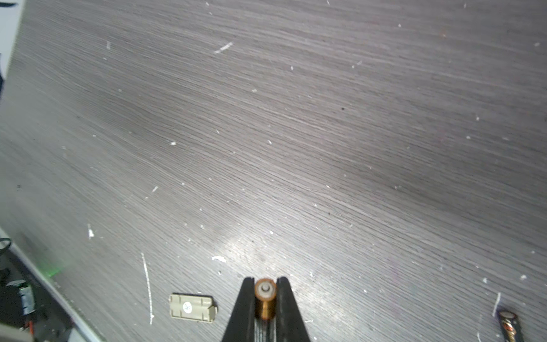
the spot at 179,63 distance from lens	0.248 metres.
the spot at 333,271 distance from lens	0.192 metres.
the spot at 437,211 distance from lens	0.171 metres.
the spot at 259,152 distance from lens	0.215 metres.
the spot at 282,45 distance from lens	0.211 metres.
